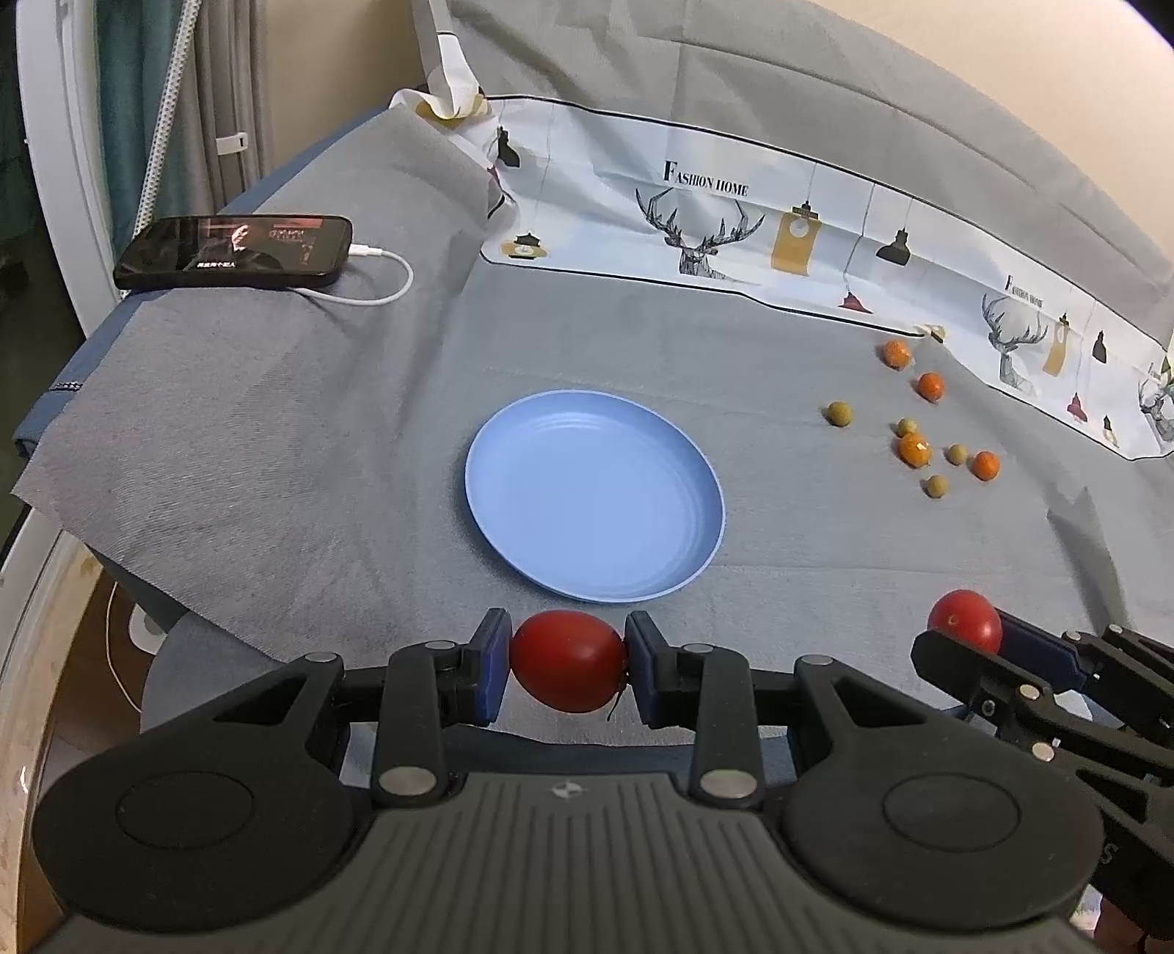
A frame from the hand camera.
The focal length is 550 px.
Query: Relative to the phone at (185, 249), does the red tomato at (963, 614) belong to the background or the foreground of the shot?
Result: the foreground
Query: If a hook dragged the phone at (185, 249) horizontally until it reached the nearer side edge of the picture, would it move right or left?
Result: left
Query: Suppose a robot labels objects in order along a horizontal pass, and the red tomato at (963, 614) gets a later label than the phone at (185, 249). Did it start at the right or left?
Result: left
Query: Compared with the red tomato at (963, 614), does the phone at (185, 249) need the focus ring turned more toward minimum focus?
Result: no
Query: Turn the image upside down: which of the red tomato at (963, 614) or the phone at (185, 249) would now appear higher?
Result: the red tomato
